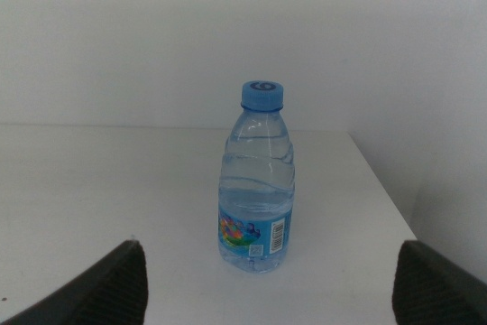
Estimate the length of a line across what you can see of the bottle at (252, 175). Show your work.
Physical size ≈ 6.1 cm
Edges: (221, 173), (293, 179)
Size in pixels = √((293 - 221)² + (179 - 173)²) = 72 px
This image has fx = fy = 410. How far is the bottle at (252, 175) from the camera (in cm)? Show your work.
Depth = focal length · physical size / size in pixels = 410 · 6.1 / 72 = 34.7 cm
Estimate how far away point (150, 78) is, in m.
0.592
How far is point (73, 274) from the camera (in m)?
0.353
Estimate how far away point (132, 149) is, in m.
0.572
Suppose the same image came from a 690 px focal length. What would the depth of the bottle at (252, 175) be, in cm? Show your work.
Depth = focal length · physical size / size in pixels = 690 · 6.1 / 72 = 58.5 cm
